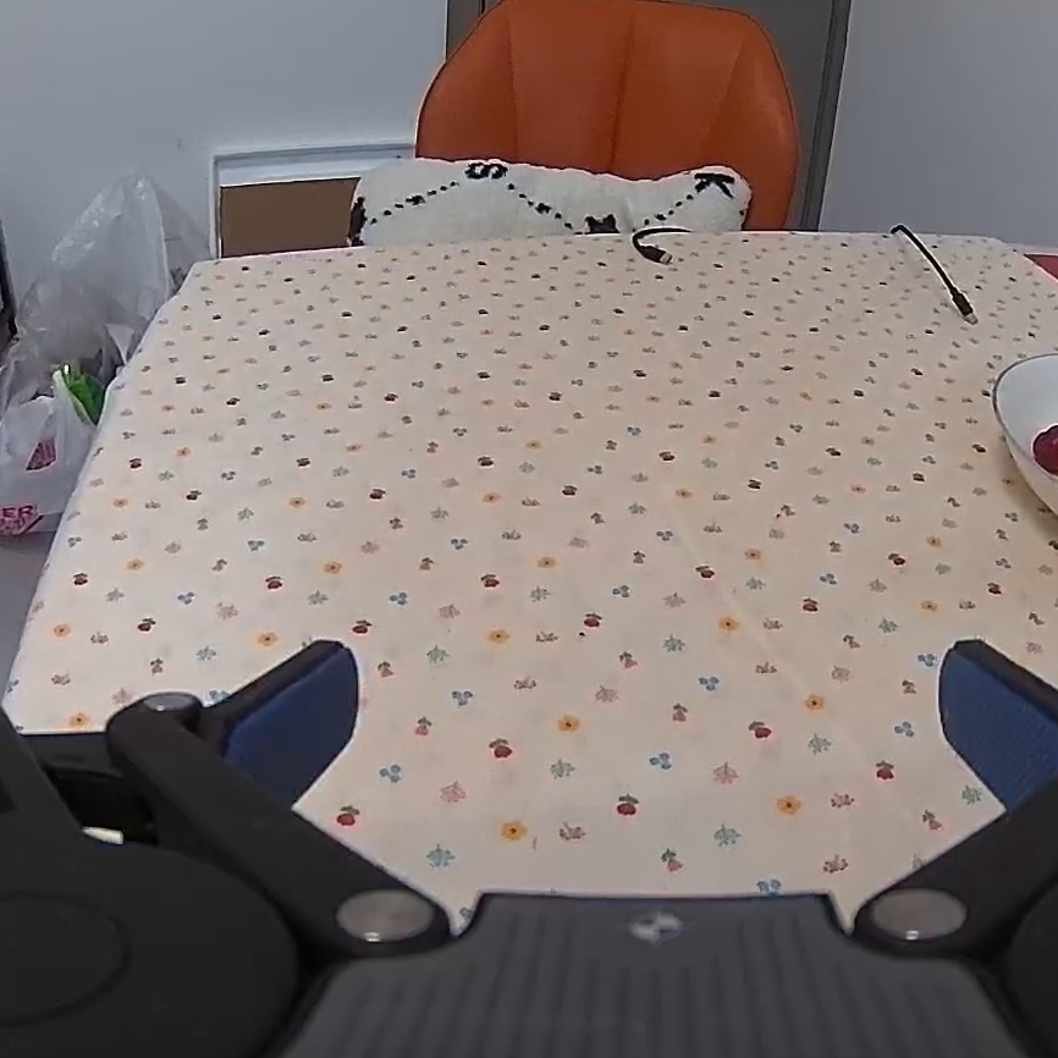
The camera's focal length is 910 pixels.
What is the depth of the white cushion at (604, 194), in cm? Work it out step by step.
Real span ≈ 46.9 cm
Endpoints: (353, 205), (748, 188)
Span in pixels = √((748 - 353)² + (205 - 188)²) = 395 px
Depth = focal length · real span / span in pixels = 910 · 46.9 / 395 = 108.0 cm
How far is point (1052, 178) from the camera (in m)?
1.35
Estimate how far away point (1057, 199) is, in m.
1.35
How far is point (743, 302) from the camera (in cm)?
62.6
